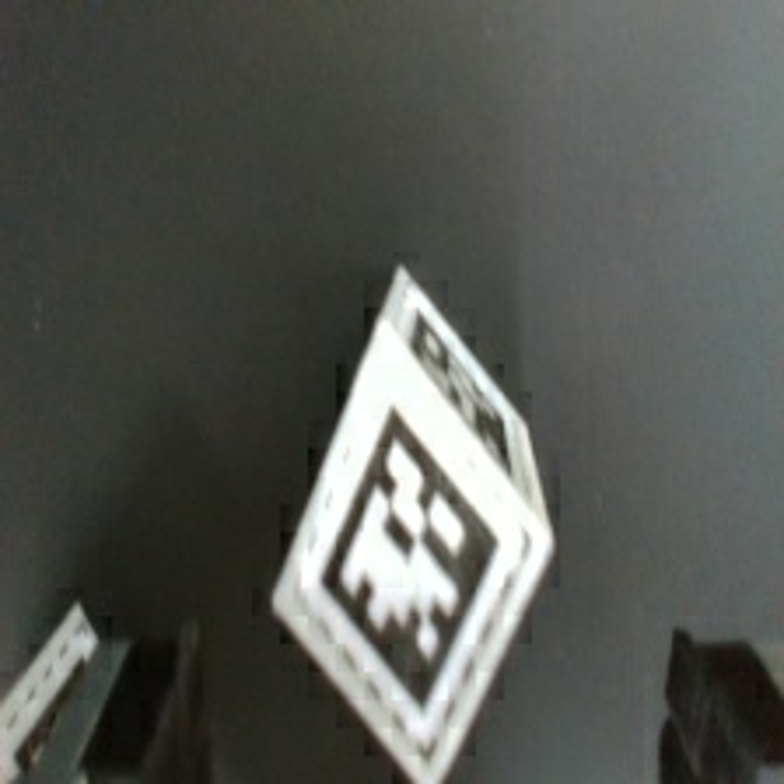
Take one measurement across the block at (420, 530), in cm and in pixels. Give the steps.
True span: about 3.4 cm
Edges: (315, 489), (540, 577)
Span in the image = sqrt((540 - 315)^2 + (577 - 489)^2) = 242 px
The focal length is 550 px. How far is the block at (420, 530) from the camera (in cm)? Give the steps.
Depth = focal length * true span / span in the image = 550 * 3.4 / 242 = 7.7 cm
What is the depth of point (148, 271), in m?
0.111
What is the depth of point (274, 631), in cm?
12.0
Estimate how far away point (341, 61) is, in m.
0.102
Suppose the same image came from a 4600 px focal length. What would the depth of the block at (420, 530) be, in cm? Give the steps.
Depth = focal length * true span / span in the image = 4600 * 3.4 / 242 = 64.6 cm
